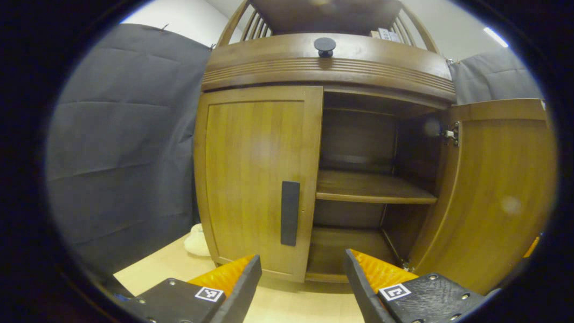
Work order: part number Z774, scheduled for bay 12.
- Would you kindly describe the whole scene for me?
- A brown wooden cabinet stands on a pale surface, with its left door closed and its right door open to show empty compartments. Dark grey fabric hangs in the background. Two gripper fingers with orange pads reach in from the bottom of the view.
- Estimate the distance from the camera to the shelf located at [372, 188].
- about 416 mm
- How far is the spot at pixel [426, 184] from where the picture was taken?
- about 383 mm
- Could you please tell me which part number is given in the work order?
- Part number Z774
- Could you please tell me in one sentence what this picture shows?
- It shows a wide-angle view of a wooden cabinet with one door open, seen from behind a pair of black and orange gripper fingers.
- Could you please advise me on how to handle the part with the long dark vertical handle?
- Grip the dark handle firmly and pull the door gently so that it swings without straining its hinges.
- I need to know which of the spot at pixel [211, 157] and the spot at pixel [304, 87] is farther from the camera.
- the spot at pixel [211, 157]
